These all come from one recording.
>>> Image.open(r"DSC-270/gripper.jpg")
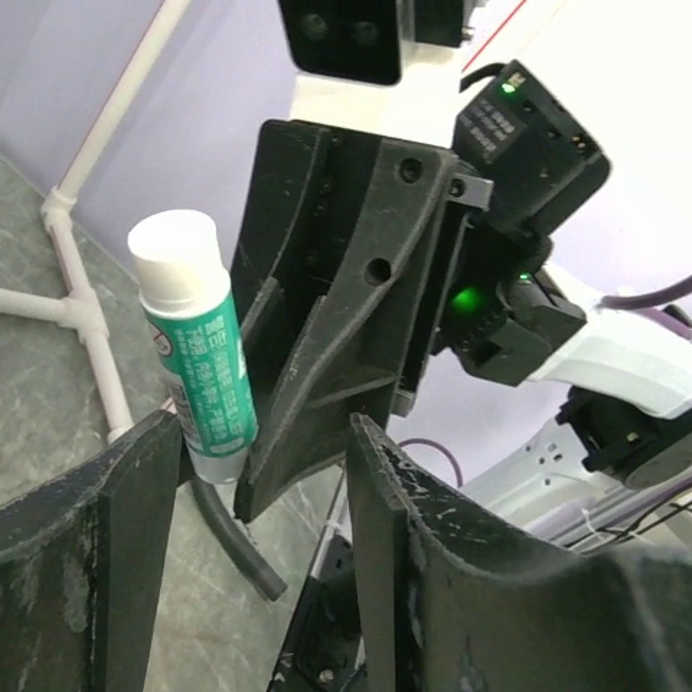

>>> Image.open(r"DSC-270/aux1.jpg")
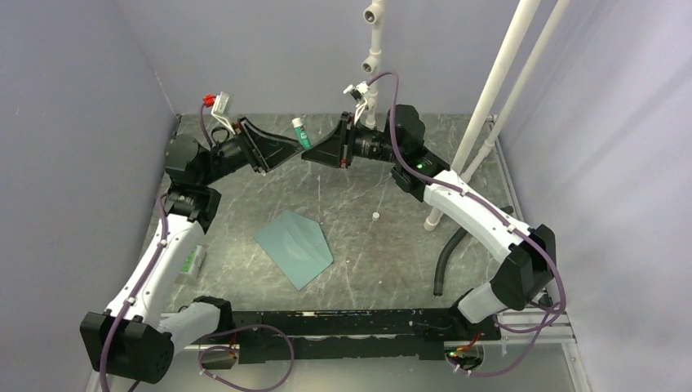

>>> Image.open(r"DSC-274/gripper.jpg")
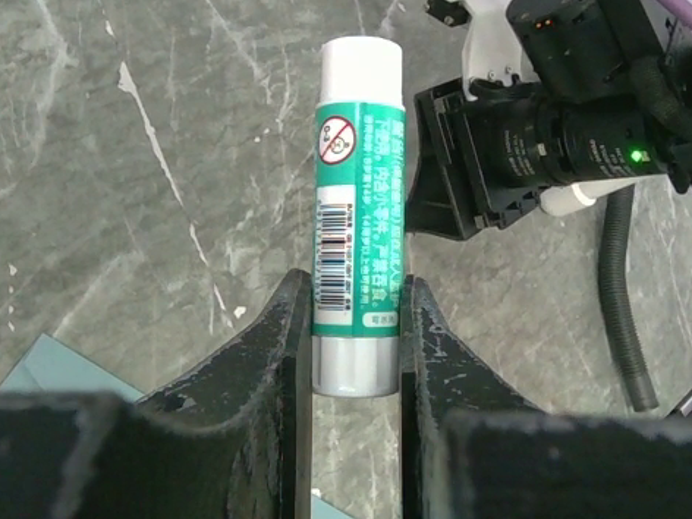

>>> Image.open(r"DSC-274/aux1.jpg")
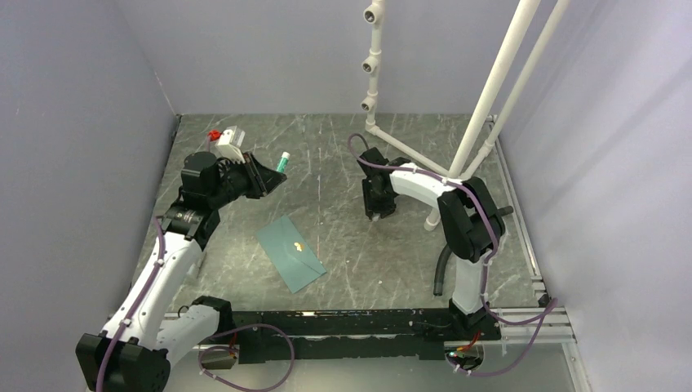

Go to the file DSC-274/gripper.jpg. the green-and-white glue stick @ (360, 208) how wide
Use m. 0.018
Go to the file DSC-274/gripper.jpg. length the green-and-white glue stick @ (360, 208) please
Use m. 0.073
